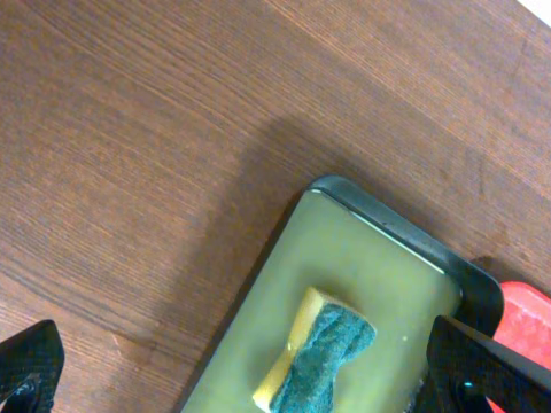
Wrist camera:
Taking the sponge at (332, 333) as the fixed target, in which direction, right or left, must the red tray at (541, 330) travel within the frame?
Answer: Left.
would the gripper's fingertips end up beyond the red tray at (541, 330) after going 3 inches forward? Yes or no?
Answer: No.
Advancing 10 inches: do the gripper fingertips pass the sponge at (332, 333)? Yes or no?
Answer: Yes.
